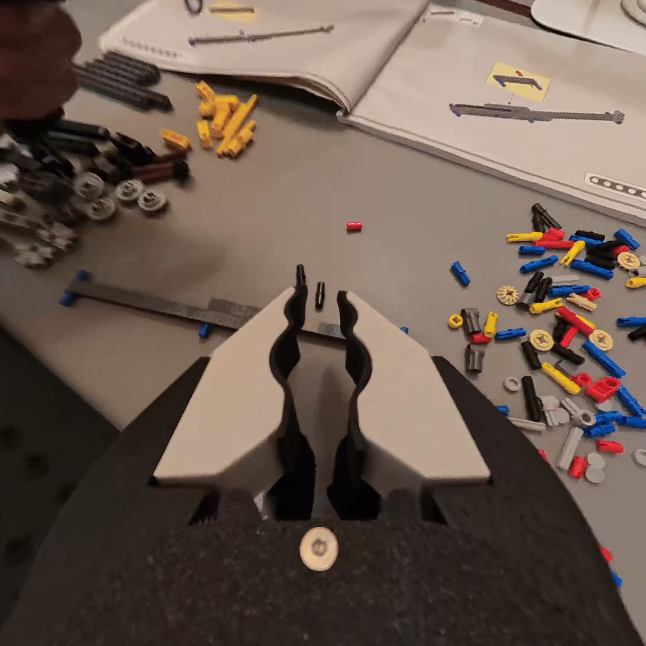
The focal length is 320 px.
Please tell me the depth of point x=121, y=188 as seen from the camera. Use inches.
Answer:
9.1 inches
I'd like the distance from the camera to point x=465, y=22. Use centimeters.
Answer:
30.8 centimeters
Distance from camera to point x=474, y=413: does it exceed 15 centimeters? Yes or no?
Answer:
no
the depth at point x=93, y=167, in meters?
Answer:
0.236 meters
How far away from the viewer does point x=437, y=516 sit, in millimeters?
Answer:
60 millimeters
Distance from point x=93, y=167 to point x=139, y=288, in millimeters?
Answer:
109 millimeters
